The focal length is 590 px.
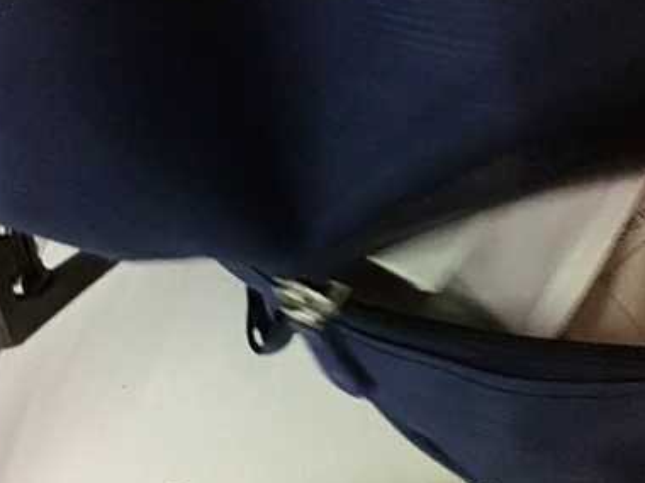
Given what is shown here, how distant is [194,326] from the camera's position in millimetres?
352

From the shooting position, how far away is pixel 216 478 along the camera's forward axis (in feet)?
0.936

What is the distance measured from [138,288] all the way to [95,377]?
0.073m

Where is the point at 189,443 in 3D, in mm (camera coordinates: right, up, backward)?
(-75, -113, -309)

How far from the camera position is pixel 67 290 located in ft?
0.614

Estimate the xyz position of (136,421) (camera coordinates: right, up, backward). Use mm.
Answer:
(-117, -114, -346)

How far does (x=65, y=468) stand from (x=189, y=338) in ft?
0.485

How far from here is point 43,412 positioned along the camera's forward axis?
42.4 centimetres

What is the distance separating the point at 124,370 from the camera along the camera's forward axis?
37.6 centimetres

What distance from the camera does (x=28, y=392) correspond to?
454 millimetres

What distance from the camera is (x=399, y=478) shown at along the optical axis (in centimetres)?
22.6

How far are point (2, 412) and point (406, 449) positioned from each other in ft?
1.360

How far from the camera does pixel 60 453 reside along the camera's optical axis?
38.4 centimetres

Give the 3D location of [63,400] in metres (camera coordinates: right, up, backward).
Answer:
(-0.200, -0.124, -0.411)

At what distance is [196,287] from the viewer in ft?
1.208

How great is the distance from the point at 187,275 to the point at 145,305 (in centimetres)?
4.5
